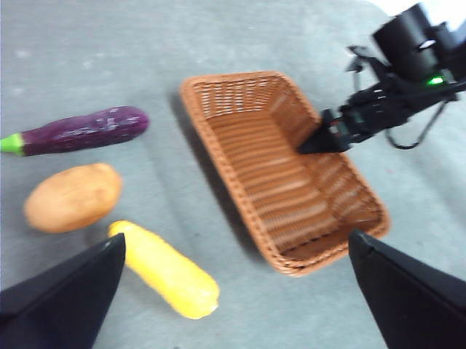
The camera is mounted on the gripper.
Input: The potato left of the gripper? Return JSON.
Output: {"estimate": true}
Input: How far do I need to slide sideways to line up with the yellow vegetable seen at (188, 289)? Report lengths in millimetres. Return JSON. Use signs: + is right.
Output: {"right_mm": -48}
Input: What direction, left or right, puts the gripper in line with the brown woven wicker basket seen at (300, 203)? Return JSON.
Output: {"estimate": "right"}
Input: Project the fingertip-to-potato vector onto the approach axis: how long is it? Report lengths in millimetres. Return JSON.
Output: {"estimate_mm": 179}
